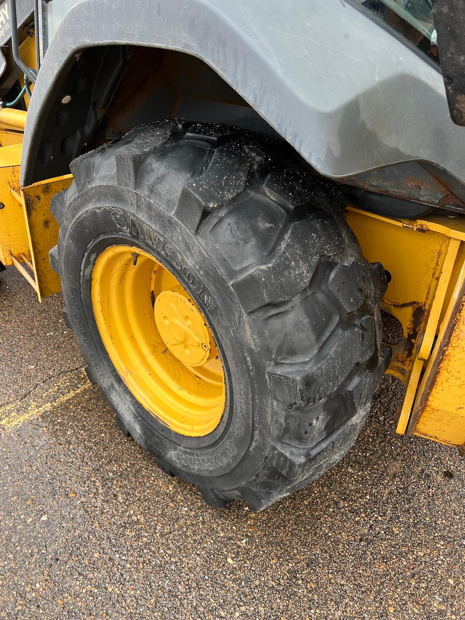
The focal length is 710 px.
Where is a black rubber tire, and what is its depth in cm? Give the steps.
Location: (242, 294)
Edges: (143, 127), (323, 471)
Size in pixels = sqrt((323 - 143)^2 + (471 - 127)^2) = 388 px
True size: about 110.5 cm
Depth = focal length * true size / size in pixels = 710 * 110.5 / 388 = 202.2 cm
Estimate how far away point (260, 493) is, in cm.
219.9
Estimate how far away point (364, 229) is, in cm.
218.3
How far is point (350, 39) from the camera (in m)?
1.68
